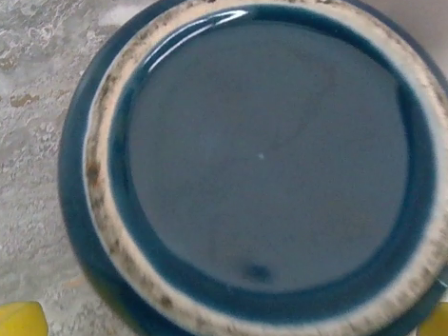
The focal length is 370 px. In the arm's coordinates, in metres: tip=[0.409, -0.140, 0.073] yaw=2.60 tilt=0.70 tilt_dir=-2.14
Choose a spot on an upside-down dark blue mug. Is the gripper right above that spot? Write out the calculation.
Upside-down dark blue mug: at (263, 159)
Where the gripper would land: (231, 324)
Gap right in the picture ≈ 0.005 m
Gap up in the picture ≈ 0.032 m
Picture right, in the arm's axes = (cos(yaw), sin(yaw)) = (cos(2.60), sin(2.60)) = (-0.857, 0.516)
Picture up, in the arm's axes = (-sin(yaw), cos(yaw)) = (-0.516, -0.857)
Move = gap right * picture right + gap up * picture up = 0.005 * (-0.857, 0.516) + 0.032 * (-0.516, -0.857) = (-0.021, -0.025) m
Target = tip + move = (0.409, -0.140) + (-0.021, -0.025) = (0.388, -0.165) m
Length of the move = sqrt((-0.021)^2 + (-0.025)^2) = 0.033 m
Lined up (within 0.02 m)? 0.033 >= 0.02, so no
